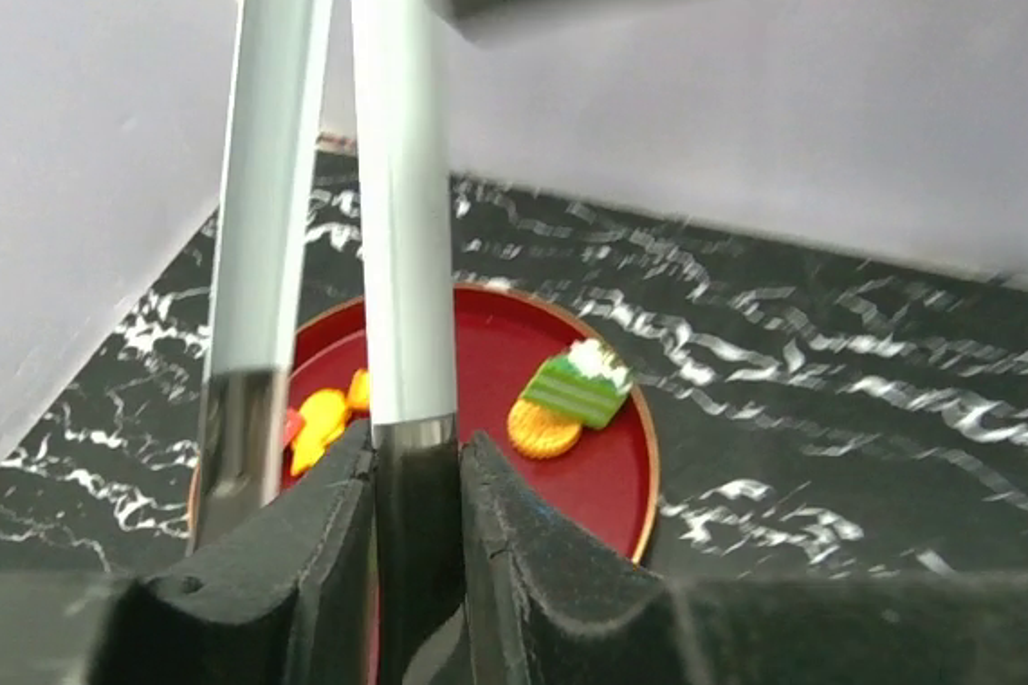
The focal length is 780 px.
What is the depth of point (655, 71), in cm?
56.4
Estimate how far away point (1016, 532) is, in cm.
43.0
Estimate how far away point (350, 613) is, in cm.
9.2
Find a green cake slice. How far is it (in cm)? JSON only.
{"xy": [581, 384], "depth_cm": 48.7}
